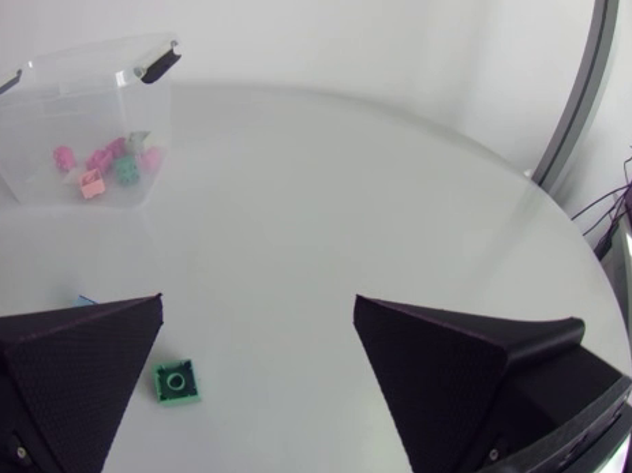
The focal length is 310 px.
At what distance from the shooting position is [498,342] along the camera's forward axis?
2.08 inches

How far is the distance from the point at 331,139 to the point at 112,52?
371 mm

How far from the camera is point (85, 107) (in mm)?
212

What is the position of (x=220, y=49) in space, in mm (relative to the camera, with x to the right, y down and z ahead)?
(-195, -413, 570)

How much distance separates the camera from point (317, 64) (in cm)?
61.2

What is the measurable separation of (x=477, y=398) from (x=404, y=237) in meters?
0.33

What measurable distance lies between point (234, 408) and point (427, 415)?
0.19 meters

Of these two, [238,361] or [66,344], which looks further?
[238,361]

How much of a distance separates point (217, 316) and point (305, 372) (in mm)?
92

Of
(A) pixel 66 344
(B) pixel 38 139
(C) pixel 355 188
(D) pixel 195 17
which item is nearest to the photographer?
(A) pixel 66 344

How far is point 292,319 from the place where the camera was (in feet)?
0.90

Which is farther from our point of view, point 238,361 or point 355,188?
point 355,188

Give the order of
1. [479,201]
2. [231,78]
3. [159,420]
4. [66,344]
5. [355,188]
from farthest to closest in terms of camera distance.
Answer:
[231,78]
[479,201]
[355,188]
[159,420]
[66,344]

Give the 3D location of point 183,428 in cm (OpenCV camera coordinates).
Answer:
(-9.4, 15.0, 18.9)

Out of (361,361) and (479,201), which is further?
(479,201)

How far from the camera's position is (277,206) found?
1.222 feet

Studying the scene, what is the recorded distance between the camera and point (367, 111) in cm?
61.5

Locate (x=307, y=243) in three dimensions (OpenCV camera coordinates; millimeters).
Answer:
(-9, 7, 340)

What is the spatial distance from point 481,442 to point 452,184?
0.48 metres

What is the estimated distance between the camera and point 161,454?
16.9 centimetres

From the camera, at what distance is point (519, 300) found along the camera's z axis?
33.0cm

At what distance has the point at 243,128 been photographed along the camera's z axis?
489 mm

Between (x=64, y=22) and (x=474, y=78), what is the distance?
40.44 inches
